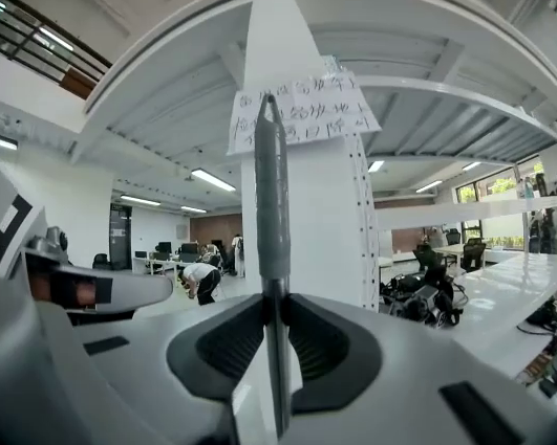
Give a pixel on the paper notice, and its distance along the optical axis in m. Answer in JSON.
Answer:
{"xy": [305, 106], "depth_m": 0.273}

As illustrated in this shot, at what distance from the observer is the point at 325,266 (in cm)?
26.1

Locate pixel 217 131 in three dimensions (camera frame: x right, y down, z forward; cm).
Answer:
(-84.1, -125.6, 190.8)

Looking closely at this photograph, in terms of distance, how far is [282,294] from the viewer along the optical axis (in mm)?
103

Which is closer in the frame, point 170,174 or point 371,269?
point 371,269

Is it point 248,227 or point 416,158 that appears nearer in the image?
point 248,227

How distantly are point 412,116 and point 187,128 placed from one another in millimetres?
2333

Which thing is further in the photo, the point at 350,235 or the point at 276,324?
the point at 350,235

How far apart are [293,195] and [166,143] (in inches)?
105.50

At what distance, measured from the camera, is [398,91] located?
338mm

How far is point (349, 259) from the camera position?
25.3cm

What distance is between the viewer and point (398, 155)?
815 mm

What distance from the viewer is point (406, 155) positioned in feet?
2.62

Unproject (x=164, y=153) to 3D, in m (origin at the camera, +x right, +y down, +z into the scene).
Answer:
(-1.926, -1.153, 2.178)

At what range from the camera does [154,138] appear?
69.64 inches

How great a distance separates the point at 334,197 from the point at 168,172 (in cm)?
312.6

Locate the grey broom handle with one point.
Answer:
(272,206)

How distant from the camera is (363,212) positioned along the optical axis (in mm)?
331

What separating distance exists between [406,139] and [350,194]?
799 millimetres
